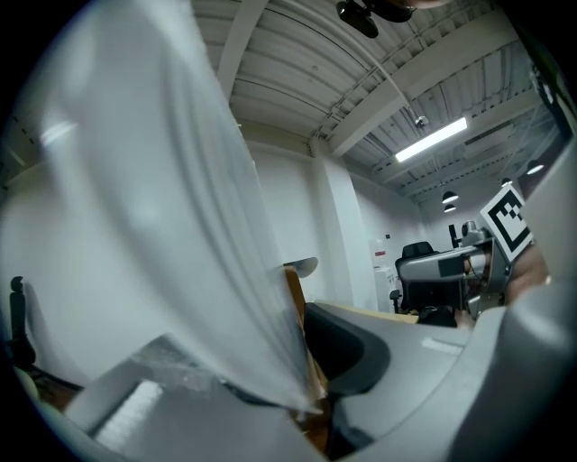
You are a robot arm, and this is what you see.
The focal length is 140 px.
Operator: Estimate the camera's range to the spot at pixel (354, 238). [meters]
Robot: 1.54 metres
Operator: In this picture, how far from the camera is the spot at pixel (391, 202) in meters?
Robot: 3.00 metres
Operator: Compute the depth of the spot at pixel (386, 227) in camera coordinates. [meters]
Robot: 2.54 metres
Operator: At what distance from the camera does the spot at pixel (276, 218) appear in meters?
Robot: 1.39 metres
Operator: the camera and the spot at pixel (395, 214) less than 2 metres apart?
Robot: no
